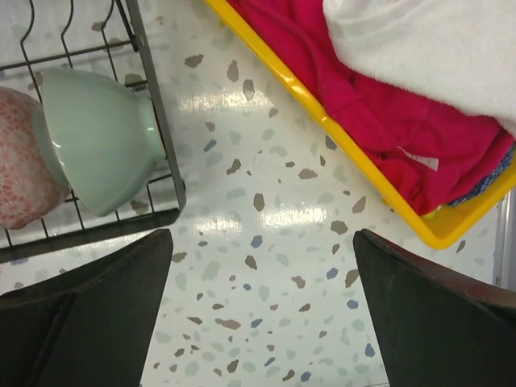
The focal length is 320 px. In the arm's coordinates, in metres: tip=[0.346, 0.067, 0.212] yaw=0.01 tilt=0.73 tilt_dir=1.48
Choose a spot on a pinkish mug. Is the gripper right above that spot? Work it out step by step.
Pinkish mug: at (33, 181)
Where the gripper would land: (248, 187)
Error right in the picture ~ -0.160 m
Error up in the picture ~ 0.019 m
Picture right, in the arm's axes = (cos(yaw), sin(yaw)) = (cos(0.01), sin(0.01)) = (1.000, 0.010)
Picture up, in the arm's axes = (-sin(yaw), cos(yaw)) = (-0.010, 1.000)
Move = error right * picture right + error up * picture up = -0.160 * (1.000, 0.010) + 0.019 * (-0.010, 1.000) = (-0.160, 0.017) m
Target = tip + move = (0.346, 0.067) + (-0.160, 0.017) = (0.186, 0.084) m
Length of the move = sqrt((-0.160)**2 + 0.017**2) = 0.161 m
Lined up (within 0.02 m)? 0.161 >= 0.02, so no
